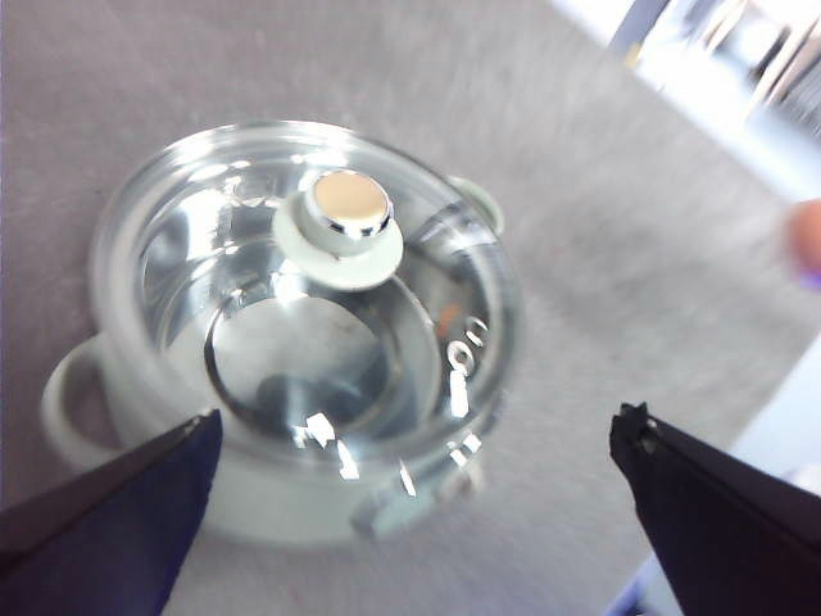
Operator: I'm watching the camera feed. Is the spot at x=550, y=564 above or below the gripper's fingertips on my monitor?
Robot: Below.
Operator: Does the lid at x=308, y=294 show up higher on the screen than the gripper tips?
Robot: Yes.
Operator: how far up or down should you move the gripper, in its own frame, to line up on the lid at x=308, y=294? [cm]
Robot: 8.1 centimeters down.
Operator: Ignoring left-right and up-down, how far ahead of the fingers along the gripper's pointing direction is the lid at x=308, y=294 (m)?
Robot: 0.326 meters.
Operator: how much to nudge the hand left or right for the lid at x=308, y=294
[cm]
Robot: 8.9 centimeters left.
